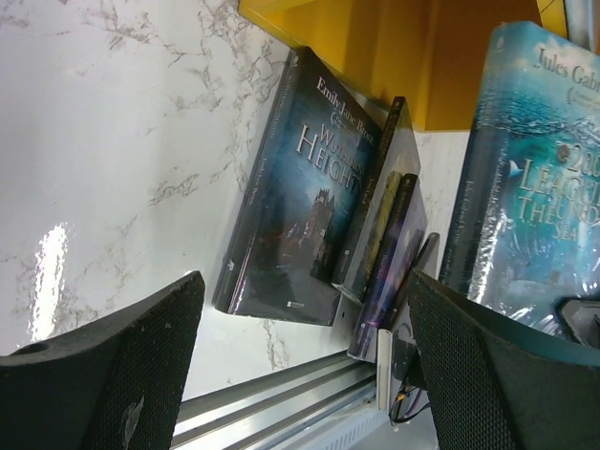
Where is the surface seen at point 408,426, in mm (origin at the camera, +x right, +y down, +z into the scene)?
(192, 358, 652)

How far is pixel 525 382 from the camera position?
0.064 metres

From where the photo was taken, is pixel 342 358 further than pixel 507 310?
Yes

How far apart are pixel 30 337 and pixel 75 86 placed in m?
0.132

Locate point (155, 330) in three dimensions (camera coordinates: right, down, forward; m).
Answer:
(-0.039, 0.028, 0.100)

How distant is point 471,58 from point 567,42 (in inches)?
10.97

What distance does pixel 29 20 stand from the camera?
6.97 inches

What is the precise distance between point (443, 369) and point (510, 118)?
183mm

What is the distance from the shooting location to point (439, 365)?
10.6 centimetres

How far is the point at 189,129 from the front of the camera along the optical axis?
0.249 m

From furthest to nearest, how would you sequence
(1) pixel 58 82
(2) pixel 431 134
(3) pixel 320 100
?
(2) pixel 431 134 → (3) pixel 320 100 → (1) pixel 58 82

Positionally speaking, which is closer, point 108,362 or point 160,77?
point 108,362

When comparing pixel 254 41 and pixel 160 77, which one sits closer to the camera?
pixel 160 77

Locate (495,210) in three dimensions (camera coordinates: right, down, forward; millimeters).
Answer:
(121, -9, 227)

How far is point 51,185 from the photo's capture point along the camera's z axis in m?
0.192

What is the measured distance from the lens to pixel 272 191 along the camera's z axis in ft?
0.942

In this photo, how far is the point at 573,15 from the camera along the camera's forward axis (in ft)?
0.706

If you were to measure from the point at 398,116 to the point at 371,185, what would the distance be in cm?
8.6

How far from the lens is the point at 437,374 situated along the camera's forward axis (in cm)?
10.9

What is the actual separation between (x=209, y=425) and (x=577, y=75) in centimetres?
36.4

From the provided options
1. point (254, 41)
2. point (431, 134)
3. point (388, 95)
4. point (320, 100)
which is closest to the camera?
point (254, 41)

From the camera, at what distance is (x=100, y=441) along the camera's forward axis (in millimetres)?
76

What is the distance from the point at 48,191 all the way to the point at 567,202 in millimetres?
319
